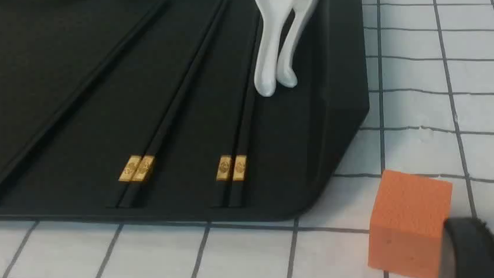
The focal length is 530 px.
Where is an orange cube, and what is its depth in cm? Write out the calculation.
Position in the image: (409, 225)
Endpoints: (399, 274), (417, 175)
Size in the image = √((417 − 399)² + (274 − 175)²) = 101 px
Physical size ≈ 4.7 cm
Distance from the camera = focal length × physical size / size in the image = 530 × 4.7 / 101 = 24.7 cm
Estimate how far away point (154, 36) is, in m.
0.407
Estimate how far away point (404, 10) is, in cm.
42.4
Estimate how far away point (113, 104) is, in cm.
34.8
